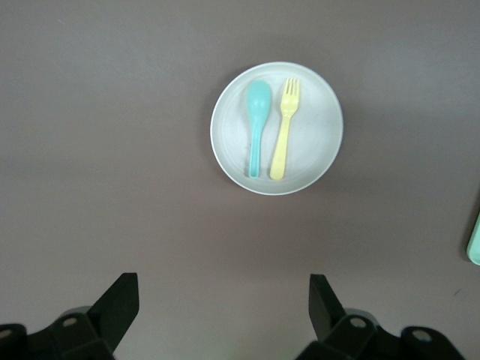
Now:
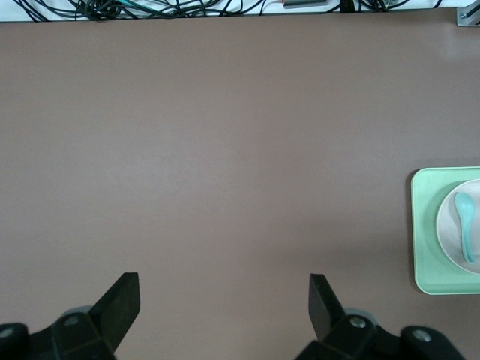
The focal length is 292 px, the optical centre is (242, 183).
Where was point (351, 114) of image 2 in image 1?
[462, 29]
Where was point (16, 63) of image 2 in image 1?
out of view
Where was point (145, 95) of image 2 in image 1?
out of view
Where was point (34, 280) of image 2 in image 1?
[1, 223]
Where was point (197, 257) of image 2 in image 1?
[218, 210]
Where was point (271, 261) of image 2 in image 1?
[310, 220]
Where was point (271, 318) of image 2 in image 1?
[299, 279]
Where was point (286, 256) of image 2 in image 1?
[328, 215]
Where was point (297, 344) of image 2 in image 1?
hidden
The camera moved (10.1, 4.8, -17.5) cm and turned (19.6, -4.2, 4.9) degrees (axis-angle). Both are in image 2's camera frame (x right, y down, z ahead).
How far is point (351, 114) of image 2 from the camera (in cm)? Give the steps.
Match in image 1: (462, 29)
Lens distortion: small
Without the rotation = (462, 29) rotated by (-19.6, 4.2, -4.9) degrees = (459, 119)
Parallax in x = 459 - 351 = 108 px
Pixels from centre = 459 - 242 = 217 px
Depth = (focal length * move right - pixels from centre * move ahead) / parallax = (292 * 10.1 - 217 * (-17.5)) / 108 = (2949.2 - (-3797.5)) / 108 = 6746.7 / 108 = 62.5 cm
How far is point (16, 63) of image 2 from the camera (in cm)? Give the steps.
Match in image 1: out of view, so can't triangulate
Estimated depth ≈ 63.3 cm
